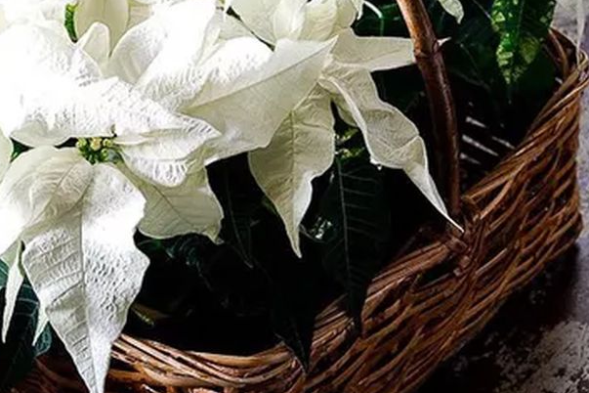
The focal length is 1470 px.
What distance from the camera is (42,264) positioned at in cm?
65

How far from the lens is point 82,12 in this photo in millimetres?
721

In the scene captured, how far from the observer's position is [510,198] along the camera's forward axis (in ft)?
2.70

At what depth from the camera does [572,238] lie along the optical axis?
3.14 feet

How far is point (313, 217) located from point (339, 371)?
90 millimetres

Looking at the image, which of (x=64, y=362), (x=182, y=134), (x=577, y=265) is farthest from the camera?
(x=577, y=265)

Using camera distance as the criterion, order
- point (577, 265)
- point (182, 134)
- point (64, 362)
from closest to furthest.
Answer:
1. point (182, 134)
2. point (64, 362)
3. point (577, 265)

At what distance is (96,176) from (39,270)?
5cm

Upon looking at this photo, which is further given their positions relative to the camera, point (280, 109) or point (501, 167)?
point (501, 167)

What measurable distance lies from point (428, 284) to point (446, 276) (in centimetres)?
1

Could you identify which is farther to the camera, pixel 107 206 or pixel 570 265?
pixel 570 265

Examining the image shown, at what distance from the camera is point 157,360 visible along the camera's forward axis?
2.36 feet

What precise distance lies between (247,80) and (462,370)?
0.33 metres

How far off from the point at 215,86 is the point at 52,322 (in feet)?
0.41

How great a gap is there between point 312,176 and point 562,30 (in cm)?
51

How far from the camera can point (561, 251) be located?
3.14 feet

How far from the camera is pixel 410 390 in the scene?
882 millimetres

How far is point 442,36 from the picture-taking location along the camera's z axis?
31.3 inches

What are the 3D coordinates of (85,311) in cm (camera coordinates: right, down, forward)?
(-9, 5, 65)

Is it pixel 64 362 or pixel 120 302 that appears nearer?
pixel 120 302

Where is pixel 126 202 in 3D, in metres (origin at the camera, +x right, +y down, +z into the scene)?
(-0.07, 0.00, 0.64)

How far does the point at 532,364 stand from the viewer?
0.91m

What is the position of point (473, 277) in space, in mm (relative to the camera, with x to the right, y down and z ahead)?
(102, 46, 840)
